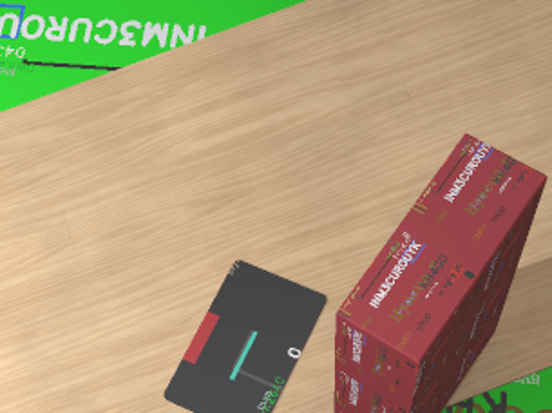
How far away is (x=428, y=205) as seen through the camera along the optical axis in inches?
18.22

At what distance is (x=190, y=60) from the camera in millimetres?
694

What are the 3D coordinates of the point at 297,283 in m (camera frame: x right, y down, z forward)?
(0.011, 0.040, 0.625)

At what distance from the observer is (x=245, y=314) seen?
616 millimetres

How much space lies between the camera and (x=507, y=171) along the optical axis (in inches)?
18.44

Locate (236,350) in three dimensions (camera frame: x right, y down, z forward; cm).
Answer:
(-2.0, 7.4, 60.7)

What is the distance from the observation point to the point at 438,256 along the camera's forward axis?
45.2 cm

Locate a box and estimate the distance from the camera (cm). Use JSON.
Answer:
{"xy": [429, 301], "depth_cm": 44.4}

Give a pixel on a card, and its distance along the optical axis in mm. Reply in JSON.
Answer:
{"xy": [245, 348], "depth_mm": 607}

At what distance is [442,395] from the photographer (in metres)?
0.554

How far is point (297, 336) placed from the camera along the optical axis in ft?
2.000

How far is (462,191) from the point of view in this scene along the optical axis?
0.465 meters
